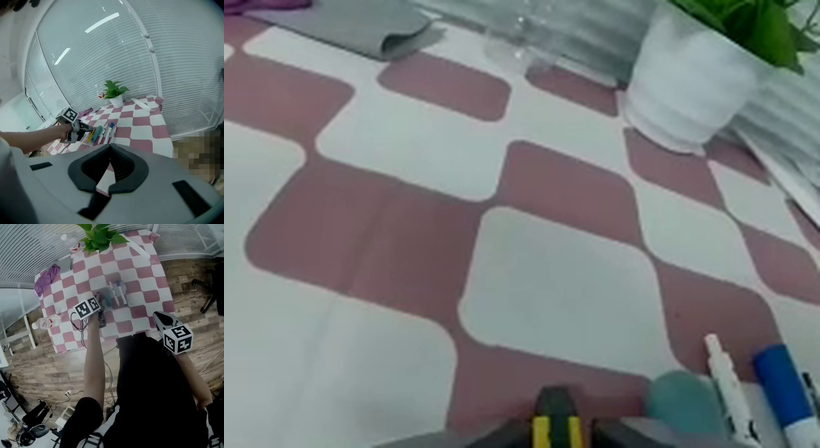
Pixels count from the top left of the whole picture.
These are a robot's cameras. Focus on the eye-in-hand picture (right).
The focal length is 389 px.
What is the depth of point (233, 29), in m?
0.200
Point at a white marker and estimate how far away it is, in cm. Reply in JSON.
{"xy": [735, 389], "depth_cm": 15.3}
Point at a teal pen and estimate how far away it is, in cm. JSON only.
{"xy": [686, 405], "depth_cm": 13.0}
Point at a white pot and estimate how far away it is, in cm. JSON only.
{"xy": [691, 83], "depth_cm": 26.2}
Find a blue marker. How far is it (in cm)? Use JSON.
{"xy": [784, 400], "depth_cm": 15.8}
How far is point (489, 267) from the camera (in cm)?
16.0
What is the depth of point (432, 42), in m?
0.283
